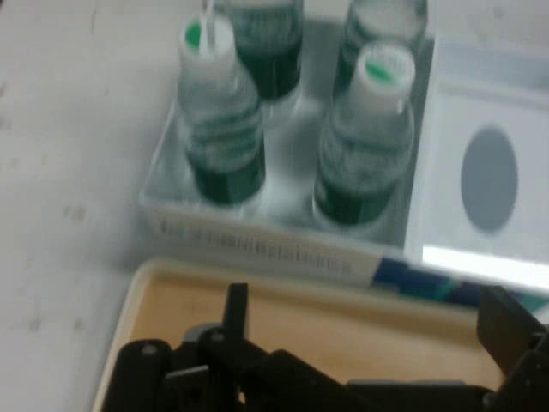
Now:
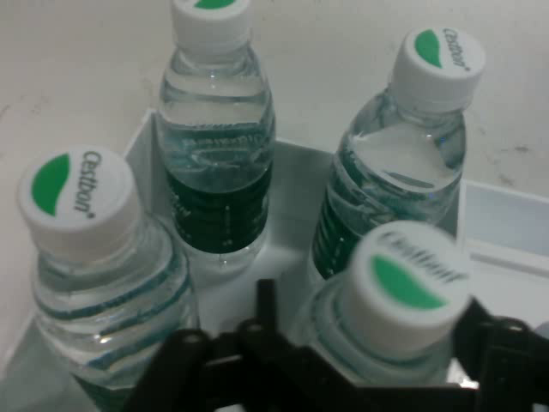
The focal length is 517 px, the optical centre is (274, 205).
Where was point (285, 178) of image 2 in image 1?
[310, 46]
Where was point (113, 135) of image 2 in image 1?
[177, 27]
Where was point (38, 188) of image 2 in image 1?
[188, 36]
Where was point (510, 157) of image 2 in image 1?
[487, 20]
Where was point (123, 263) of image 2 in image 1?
[229, 79]
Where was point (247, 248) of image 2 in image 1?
[287, 98]
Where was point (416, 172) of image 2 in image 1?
[395, 23]
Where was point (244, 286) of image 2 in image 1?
[286, 128]
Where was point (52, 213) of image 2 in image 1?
[198, 48]
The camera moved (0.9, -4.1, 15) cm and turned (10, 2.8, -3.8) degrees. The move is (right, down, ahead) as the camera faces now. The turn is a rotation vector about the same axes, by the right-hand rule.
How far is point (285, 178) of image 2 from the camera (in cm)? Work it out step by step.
Match in image 1: (310, 46)
Lens distortion: small
With the camera's turn undone = (310, 46) rotated by (-10, -2.8, 3.8) degrees = (291, 143)
Disparity in y = 143 − 178 = -35 px
Pixels from centre = 143 − 205 = -62 px
Depth = (focal length × move down − pixels from centre × move ahead) ÷ disparity = (517 × (-4.1) − (-62) × 15) ÷ (-35) = (-2119.7 − (-930)) ÷ (-35) = -1189.7 ÷ (-35) = 34.0 cm
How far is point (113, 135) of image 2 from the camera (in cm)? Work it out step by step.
Match in image 1: (177, 27)
Lens distortion: small
With the camera's turn undone = (177, 27) rotated by (-10, -2.8, 3.8) degrees = (164, 115)
Disparity in x = 164 − 113 = 51 px
Pixels from centre = 164 − 274 = -110 px
Depth = (focal length × move right − pixels from centre × move ahead) ÷ disparity = (517 × 0.9 − (-110) × 15) ÷ 51 = (465.3 − (-1650)) ÷ 51 = 2115.3 ÷ 51 = 41.5 cm
